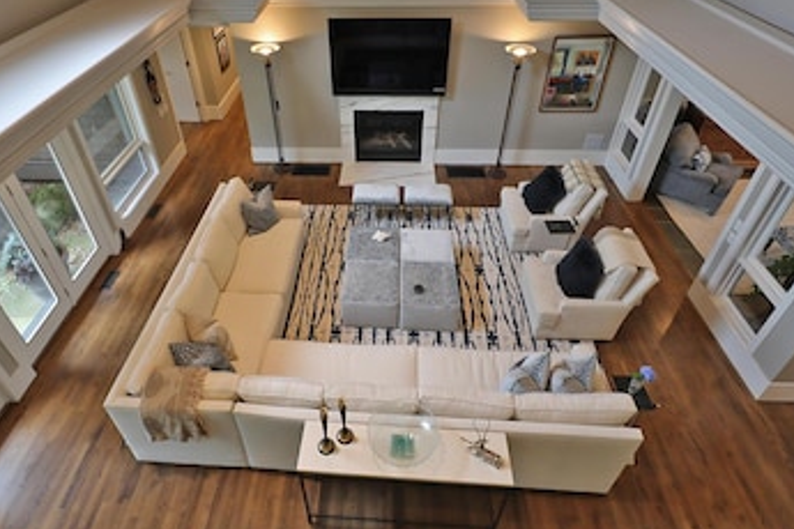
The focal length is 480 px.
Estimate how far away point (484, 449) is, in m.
2.979
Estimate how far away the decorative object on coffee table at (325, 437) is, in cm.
298.0
